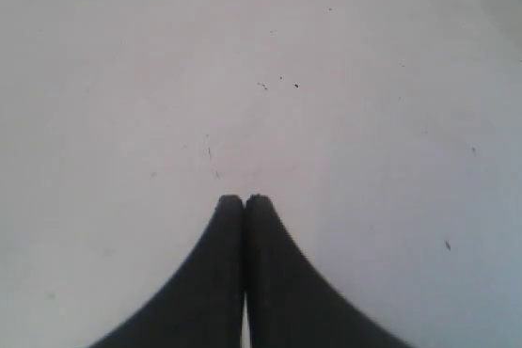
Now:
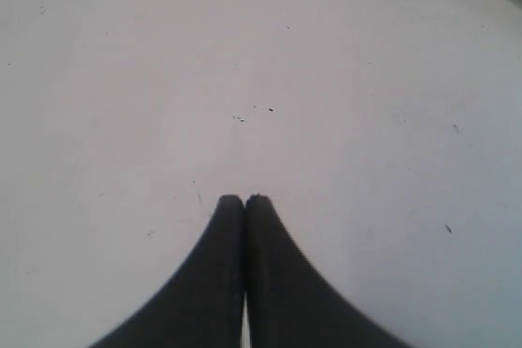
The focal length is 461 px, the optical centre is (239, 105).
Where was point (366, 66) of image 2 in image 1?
[398, 68]
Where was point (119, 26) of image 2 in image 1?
out of view
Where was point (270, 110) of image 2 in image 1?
[295, 86]
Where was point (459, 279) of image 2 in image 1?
[447, 295]
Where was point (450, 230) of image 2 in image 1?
[448, 246]
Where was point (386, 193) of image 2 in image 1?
[393, 195]
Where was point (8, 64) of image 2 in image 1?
out of view
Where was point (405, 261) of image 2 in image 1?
[398, 265]
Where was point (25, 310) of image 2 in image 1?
[15, 218]
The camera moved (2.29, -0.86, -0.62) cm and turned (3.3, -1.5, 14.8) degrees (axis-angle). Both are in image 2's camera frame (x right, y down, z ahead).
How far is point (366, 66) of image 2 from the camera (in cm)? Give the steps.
Match in image 1: (398, 68)
Lens distortion: small
Without the rotation = (398, 68) rotated by (-3.3, 1.5, -14.8) degrees = (399, 53)
Parallax in x = 399 − 366 = 33 px
Pixels from centre = 399 − 239 = 160 px
Depth = (focal length × move right − pixels from centre × move ahead) ÷ parallax = (461 × 2.29 − 160 × (-0.62)) ÷ 33 = (1055.69 − (-99.2)) ÷ 33 = 1154.89 ÷ 33 = 35.0 cm
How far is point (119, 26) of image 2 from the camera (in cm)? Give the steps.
Match in image 1: out of view, so can't triangulate
Estimated depth ≈ 41.7 cm
